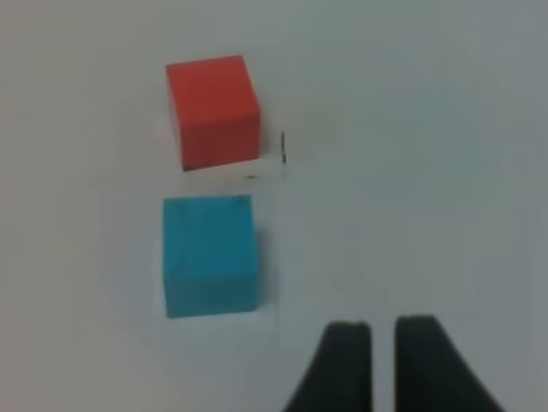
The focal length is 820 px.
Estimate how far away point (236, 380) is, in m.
0.362
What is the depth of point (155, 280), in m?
0.386
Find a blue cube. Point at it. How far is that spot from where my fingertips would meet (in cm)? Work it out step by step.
Where the fingertips would meet: pixel (365, 358), depth ~ 12.0 cm
Blue cube: pixel (208, 234), depth ~ 36.4 cm
Ahead = object depth - fingertip depth = 36.4 - 12.0 = 24.4 cm
Right of the fingertips ~ -6.4 cm
Down from the fingertips ~ 0.6 cm
Total distance = sqrt(ahead**2 + right**2 + down**2) = sqrt(24.4**2 + (-6.4)**2 + 0.6**2) = 25.2 cm
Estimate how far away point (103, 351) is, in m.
0.362
